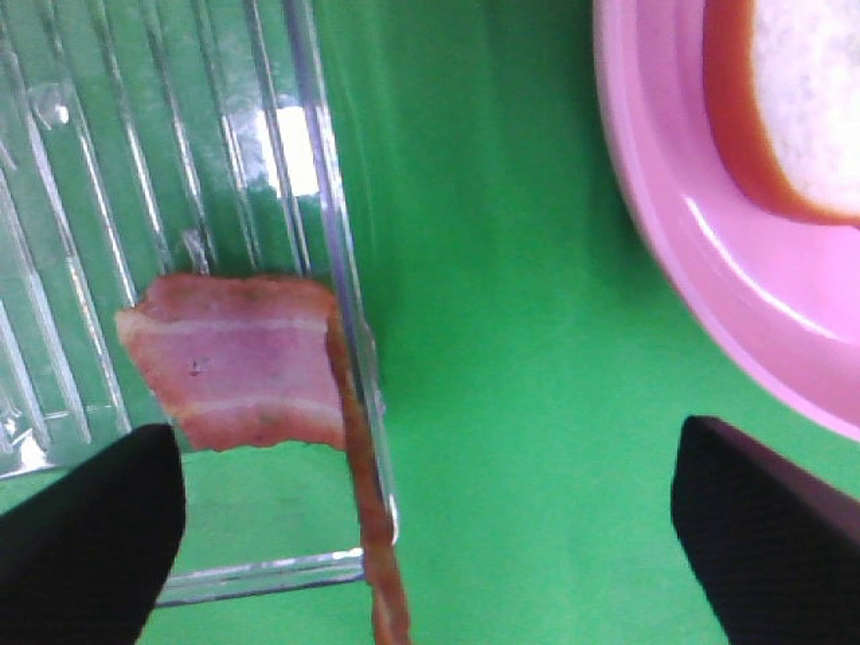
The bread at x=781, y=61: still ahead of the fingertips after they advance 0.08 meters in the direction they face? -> no
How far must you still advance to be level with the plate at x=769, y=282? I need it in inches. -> 2.0 inches
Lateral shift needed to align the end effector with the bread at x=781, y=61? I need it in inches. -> right: 2.9 inches
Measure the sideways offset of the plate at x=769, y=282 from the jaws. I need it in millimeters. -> right: 85 millimeters
